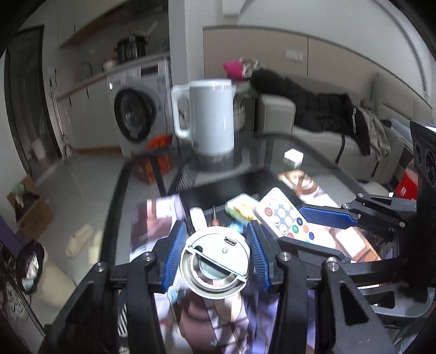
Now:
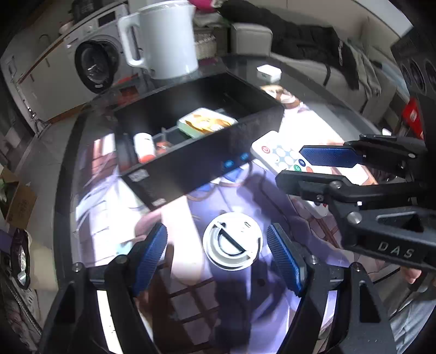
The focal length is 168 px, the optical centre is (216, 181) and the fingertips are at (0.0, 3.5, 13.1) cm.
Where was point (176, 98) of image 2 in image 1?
[224, 184]
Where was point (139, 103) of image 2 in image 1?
[199, 188]
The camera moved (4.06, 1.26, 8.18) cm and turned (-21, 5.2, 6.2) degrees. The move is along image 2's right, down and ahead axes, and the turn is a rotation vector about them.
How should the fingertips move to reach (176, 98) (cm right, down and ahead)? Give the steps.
Match in image 1: (224, 184)
Lens distortion: too large to triangulate
Depth by eye ≈ 20.4 cm
Right of the camera ≈ -5.4 cm
Down from the camera ≈ -11.2 cm
From the fingertips = (right, down, depth) − fingertips = (-5.4, -11.2, 20.4) − (0.0, 3.5, 13.1) = (-5.4, -14.7, 7.3) cm
Would the fingertips close on that exact spot? no
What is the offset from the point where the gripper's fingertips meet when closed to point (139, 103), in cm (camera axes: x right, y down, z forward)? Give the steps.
Match in image 1: (199, 188)
Lens distortion: too large to triangulate
Depth by eye ≈ 17.9 cm
Right of the camera ≈ -9.7 cm
Down from the camera ≈ -9.8 cm
From the fingertips = (right, down, depth) − fingertips = (-9.7, -9.8, 17.9) − (0.0, 3.5, 13.1) = (-9.7, -13.3, 4.8) cm
Would the fingertips close on that exact spot? no
